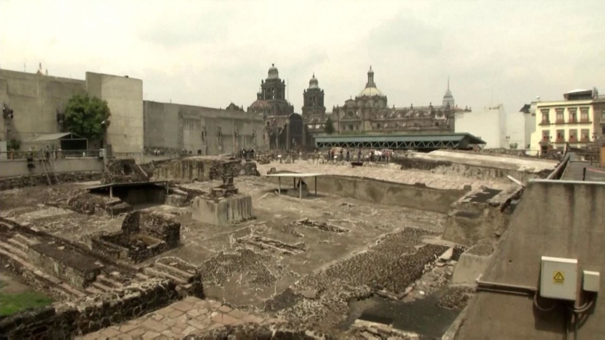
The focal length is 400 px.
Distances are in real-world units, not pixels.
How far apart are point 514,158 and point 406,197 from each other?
15.6 metres

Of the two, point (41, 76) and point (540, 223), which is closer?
point (540, 223)

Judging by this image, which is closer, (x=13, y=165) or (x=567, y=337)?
(x=567, y=337)

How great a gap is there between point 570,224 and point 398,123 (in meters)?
74.7

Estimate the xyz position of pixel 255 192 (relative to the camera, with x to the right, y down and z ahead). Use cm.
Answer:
(-241, 116, 2089)

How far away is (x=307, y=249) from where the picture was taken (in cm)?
1209

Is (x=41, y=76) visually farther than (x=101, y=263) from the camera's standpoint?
Yes

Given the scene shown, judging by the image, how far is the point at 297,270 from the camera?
406 inches

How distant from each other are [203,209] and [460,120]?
44.5m

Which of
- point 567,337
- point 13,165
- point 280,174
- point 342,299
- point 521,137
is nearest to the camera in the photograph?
point 567,337

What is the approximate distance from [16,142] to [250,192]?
21.9 metres

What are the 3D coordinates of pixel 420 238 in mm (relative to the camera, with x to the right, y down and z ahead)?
(3880, 2263, 13273)

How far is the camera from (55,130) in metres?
33.9

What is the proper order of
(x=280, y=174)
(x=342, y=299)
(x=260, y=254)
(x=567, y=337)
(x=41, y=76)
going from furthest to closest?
(x=41, y=76) > (x=280, y=174) > (x=260, y=254) > (x=342, y=299) > (x=567, y=337)

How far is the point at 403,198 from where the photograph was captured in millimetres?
19047

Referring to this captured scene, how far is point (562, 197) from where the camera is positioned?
4.79 meters

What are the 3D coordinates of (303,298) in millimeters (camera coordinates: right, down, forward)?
(25, 2741, 8617)

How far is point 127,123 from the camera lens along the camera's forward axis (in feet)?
124

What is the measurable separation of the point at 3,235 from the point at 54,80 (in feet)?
84.8

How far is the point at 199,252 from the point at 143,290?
4.63 m

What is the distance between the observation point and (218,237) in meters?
13.2

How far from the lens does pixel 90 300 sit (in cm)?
671

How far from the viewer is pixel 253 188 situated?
72.0 feet
